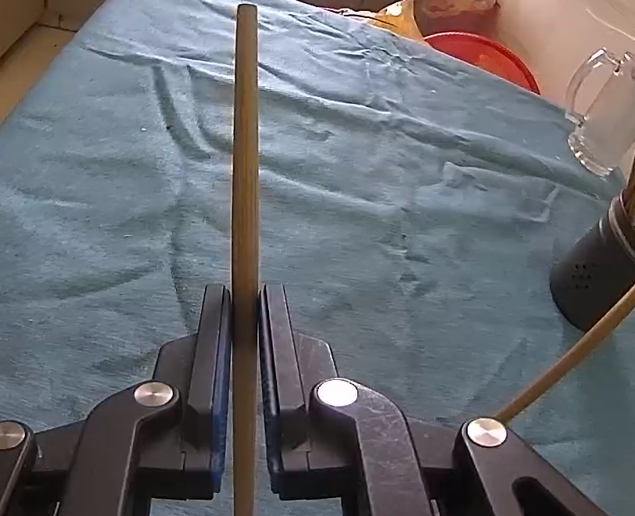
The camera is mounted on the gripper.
the spot at 91,4 distance from viewpoint:
1.367 metres
the spot at 342,293 vs the spot at 322,461 closest:
The spot at 322,461
the spot at 480,57 camera range:
0.959 metres
the spot at 19,345 depth (from camera):
0.208 metres
lens-to-spot at 371,237 distance:
0.345 metres
the spot at 333,341 depth:
0.286 metres
the spot at 480,57 to the spot at 19,345 dist:
1.032 metres
